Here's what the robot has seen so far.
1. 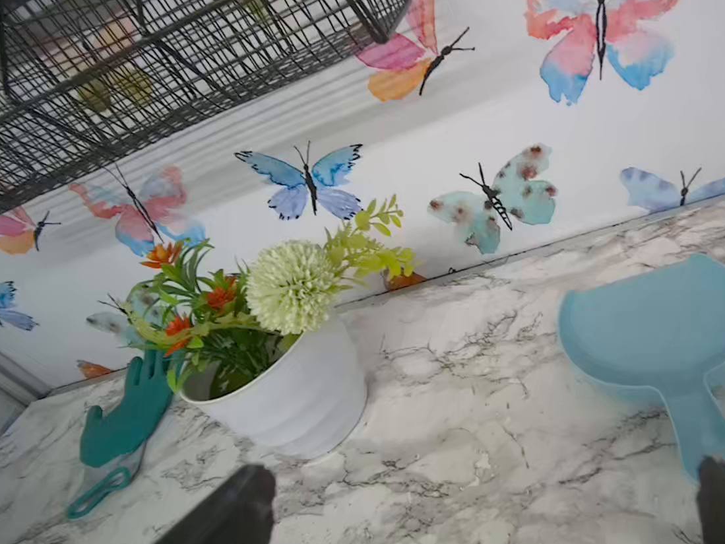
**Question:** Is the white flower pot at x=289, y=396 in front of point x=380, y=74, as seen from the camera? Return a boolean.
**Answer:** True

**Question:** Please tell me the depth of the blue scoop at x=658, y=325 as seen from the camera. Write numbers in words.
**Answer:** Thirty-one centimetres.

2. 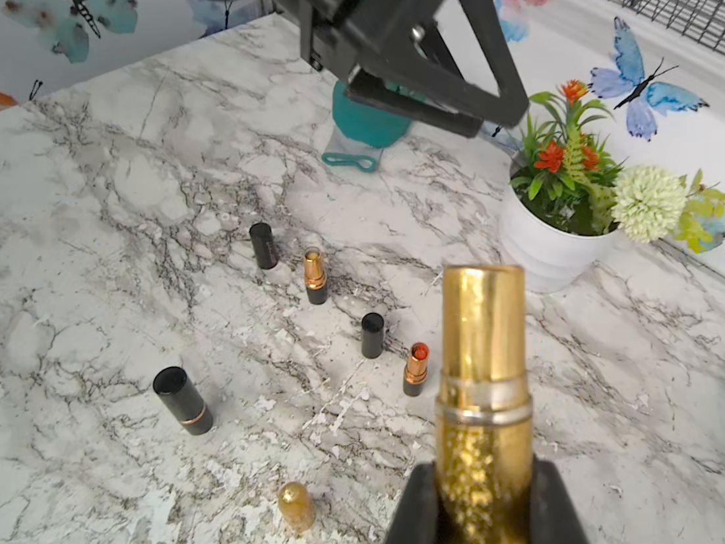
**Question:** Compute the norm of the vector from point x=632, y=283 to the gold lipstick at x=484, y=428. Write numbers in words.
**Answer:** Fifty centimetres.

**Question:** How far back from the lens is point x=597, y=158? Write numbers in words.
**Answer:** Thirty-six centimetres.

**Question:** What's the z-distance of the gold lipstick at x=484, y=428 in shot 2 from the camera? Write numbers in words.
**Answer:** Eight centimetres.

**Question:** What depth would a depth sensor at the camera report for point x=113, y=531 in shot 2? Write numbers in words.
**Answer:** Thirty-seven centimetres.

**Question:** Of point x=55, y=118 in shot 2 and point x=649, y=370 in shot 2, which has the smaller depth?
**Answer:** Point x=649, y=370 in shot 2.

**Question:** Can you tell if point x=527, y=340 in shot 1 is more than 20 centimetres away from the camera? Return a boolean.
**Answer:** True

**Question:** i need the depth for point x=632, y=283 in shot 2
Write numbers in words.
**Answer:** Forty-seven centimetres.

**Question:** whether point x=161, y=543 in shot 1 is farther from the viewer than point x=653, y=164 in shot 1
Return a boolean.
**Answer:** False

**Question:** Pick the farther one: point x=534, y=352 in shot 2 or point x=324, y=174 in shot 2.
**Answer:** Point x=324, y=174 in shot 2.

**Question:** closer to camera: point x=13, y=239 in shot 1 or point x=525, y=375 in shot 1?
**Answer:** Point x=525, y=375 in shot 1.

